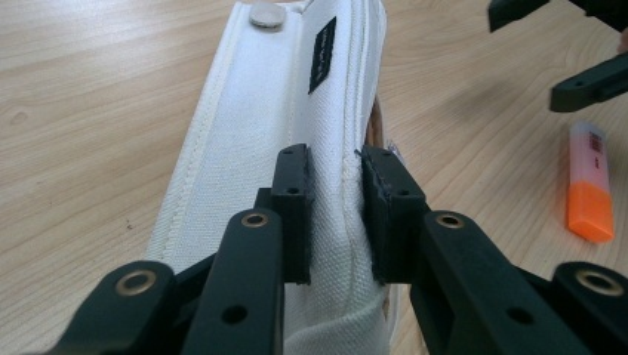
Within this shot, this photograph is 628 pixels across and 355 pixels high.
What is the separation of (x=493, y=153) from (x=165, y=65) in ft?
0.814

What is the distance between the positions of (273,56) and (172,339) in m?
0.208

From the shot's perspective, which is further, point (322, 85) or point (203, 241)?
point (203, 241)

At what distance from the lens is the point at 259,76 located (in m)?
0.219

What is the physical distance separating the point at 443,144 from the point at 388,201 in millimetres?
178

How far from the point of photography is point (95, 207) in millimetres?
158

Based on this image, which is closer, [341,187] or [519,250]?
[341,187]

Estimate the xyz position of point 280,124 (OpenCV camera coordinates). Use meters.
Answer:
(-0.021, -0.033, 0.200)

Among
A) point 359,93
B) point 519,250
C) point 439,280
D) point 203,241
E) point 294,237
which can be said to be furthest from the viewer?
point 519,250

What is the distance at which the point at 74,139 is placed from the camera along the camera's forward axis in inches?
6.85

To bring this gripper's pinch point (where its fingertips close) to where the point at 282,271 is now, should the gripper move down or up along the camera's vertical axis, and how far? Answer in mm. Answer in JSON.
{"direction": "down", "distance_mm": 17}

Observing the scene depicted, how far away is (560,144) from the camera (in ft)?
0.894

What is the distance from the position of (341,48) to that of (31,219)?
0.164 metres

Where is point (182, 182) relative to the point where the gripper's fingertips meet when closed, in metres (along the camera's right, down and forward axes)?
(-0.080, 0.001, 0.060)

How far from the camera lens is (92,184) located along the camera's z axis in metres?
0.163

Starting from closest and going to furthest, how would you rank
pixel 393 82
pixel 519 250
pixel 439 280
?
pixel 439 280 → pixel 519 250 → pixel 393 82

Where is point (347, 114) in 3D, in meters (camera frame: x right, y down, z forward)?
(0.013, -0.024, 0.123)

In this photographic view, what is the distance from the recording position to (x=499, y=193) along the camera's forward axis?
0.740 feet

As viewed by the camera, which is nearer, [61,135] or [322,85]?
[322,85]

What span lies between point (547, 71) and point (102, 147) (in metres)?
0.404

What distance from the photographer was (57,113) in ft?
0.590

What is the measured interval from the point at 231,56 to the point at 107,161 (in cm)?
10.7

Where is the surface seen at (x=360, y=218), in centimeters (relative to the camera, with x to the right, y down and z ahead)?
(1.4, 1.2, 9.7)

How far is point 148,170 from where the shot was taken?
0.572ft

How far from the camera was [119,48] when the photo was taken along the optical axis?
0.216m

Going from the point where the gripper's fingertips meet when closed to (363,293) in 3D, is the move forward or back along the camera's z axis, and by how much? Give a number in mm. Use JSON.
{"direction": "back", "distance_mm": 22}

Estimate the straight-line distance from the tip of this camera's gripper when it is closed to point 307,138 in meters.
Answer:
0.028
